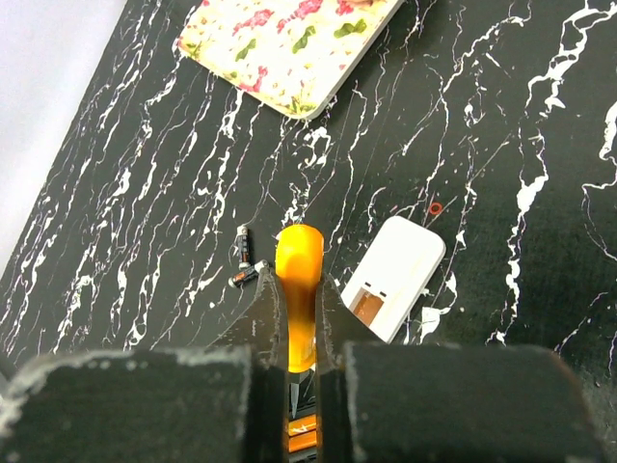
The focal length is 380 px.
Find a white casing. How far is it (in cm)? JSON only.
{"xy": [403, 256], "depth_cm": 27.0}
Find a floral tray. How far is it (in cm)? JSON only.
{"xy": [290, 53], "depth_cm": 41.1}
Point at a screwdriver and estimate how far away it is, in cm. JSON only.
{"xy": [299, 260], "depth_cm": 12.1}
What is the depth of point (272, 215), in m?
0.365
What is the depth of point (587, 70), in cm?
25.9
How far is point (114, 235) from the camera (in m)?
0.489
